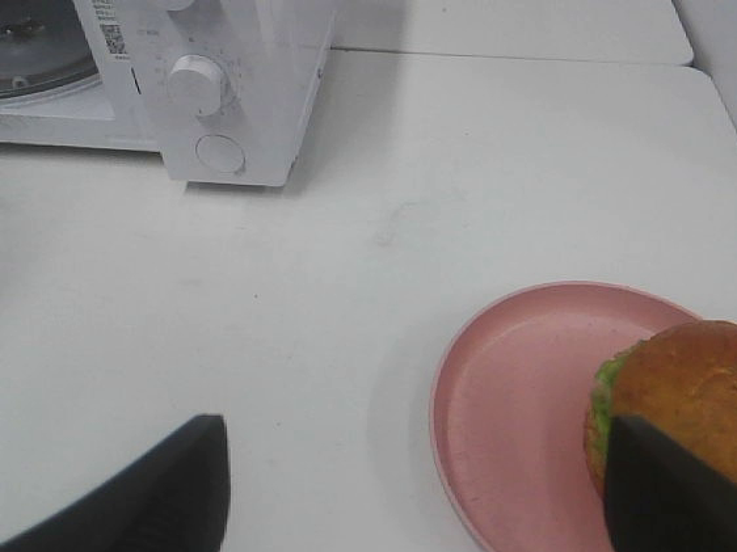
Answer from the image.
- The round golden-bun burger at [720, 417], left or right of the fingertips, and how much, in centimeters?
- It's 13 cm right.
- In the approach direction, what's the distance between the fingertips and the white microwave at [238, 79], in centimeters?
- That'd be 38 cm.
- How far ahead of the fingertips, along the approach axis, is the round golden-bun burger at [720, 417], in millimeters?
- It's 133 mm.
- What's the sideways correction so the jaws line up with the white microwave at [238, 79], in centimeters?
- Maybe 12 cm left.
